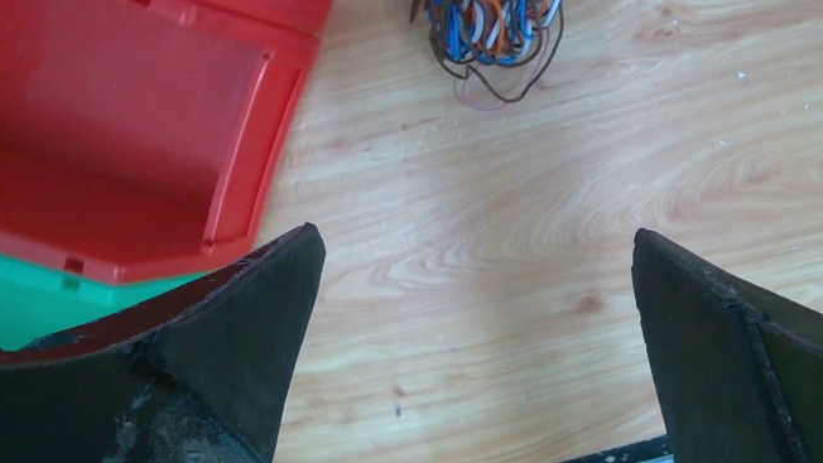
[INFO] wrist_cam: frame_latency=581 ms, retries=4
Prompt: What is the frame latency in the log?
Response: The frame latency is 581 ms.

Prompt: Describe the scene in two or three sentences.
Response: Two dark gripper fingers reach in over a light wood-grain surface. A red plastic bin sits at the upper left, with something green beside it. A tangled bundle of blue, white, orange and brown wire-like strands lies near the top.

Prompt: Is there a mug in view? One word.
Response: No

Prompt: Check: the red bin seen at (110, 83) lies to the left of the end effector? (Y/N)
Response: Y

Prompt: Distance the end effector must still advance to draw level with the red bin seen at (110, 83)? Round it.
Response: Around 0.13m forward.

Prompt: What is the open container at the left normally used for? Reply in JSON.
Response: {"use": "holding or storing small items"}

